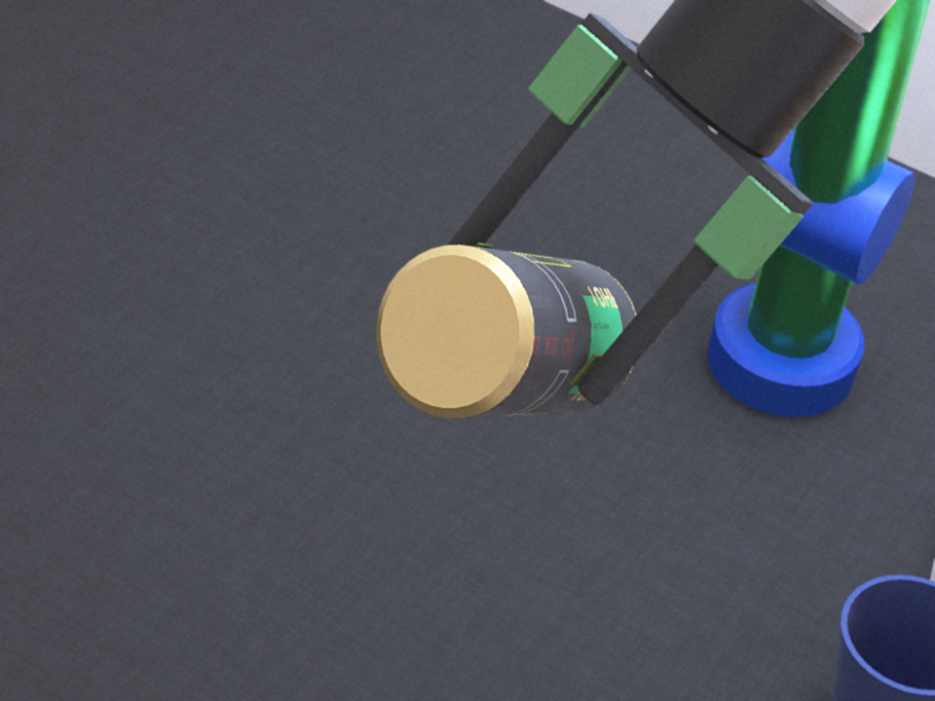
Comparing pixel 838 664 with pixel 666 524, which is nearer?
pixel 838 664

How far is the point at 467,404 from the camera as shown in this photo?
0.792 meters

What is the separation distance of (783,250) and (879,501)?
16.0cm

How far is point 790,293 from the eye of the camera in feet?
4.076

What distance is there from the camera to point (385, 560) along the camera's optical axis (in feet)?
3.860

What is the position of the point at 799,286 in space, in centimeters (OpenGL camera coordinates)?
(19.5, 3.8, -123.7)

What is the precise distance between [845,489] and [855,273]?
13.7cm

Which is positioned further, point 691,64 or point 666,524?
point 666,524

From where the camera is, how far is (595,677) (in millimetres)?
1133

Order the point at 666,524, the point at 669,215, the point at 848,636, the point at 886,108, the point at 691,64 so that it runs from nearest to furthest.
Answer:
the point at 691,64 → the point at 848,636 → the point at 886,108 → the point at 666,524 → the point at 669,215

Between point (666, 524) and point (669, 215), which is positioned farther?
point (669, 215)

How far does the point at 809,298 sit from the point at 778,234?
0.446 meters

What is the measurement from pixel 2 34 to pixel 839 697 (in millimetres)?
766

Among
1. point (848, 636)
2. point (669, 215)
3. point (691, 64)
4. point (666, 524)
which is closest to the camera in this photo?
point (691, 64)

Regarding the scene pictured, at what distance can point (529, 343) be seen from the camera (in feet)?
2.575

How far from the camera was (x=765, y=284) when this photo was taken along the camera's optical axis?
1.258m

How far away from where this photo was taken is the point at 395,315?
0.805 meters

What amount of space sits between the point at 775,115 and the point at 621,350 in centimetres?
10.9

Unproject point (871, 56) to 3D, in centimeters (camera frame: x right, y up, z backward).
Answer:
(21.2, 15.4, -110.5)

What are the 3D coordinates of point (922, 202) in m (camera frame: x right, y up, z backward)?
(0.314, 0.103, -1.451)

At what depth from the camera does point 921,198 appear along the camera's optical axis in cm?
145.4

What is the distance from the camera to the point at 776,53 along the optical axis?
77.7 cm

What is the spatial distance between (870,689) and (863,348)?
291 millimetres
